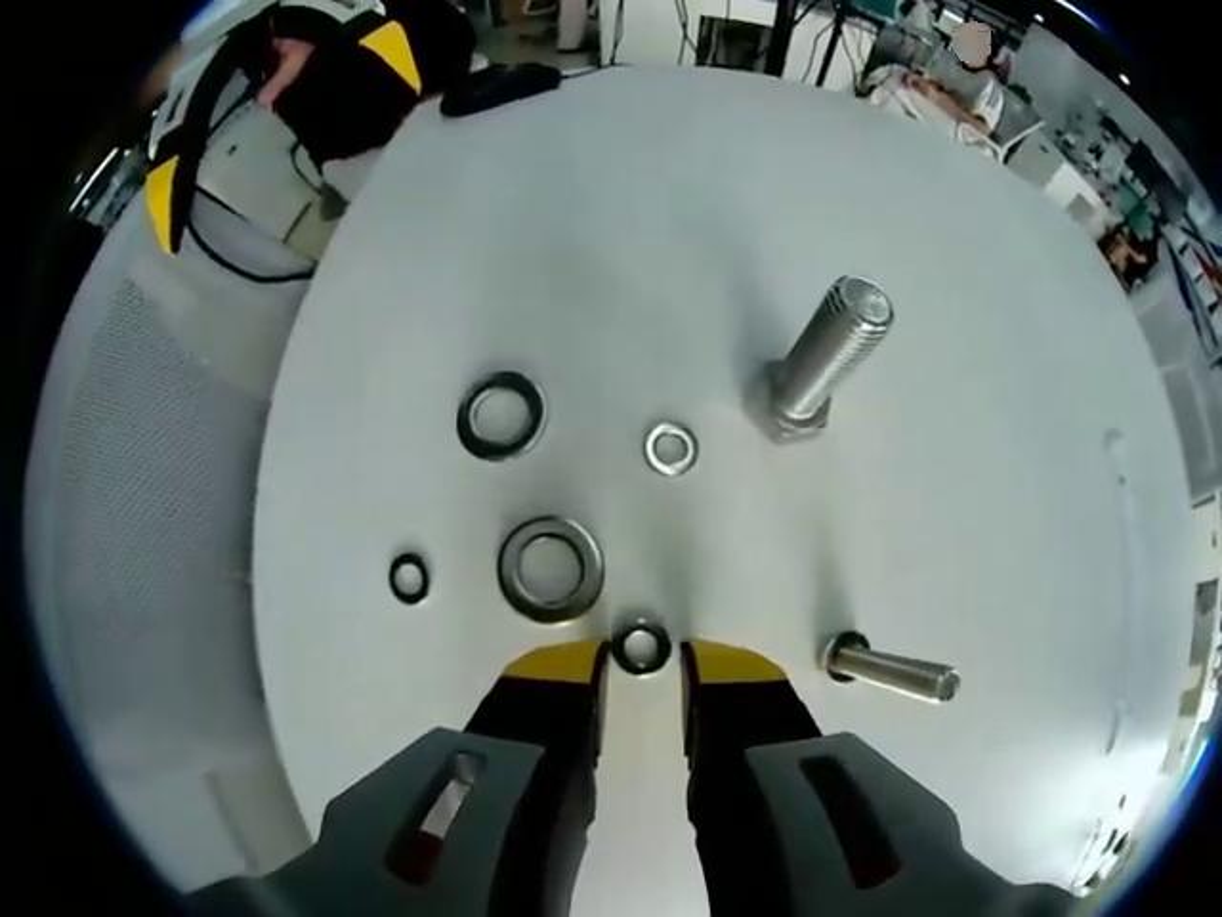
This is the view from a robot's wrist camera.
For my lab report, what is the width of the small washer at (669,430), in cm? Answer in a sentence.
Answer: The small washer at (669,430) is approximately 1.9 centimetres in width.
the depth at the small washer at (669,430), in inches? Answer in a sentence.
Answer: From the viewpoint of this photo, the small washer at (669,430) is 5.6 inches away.
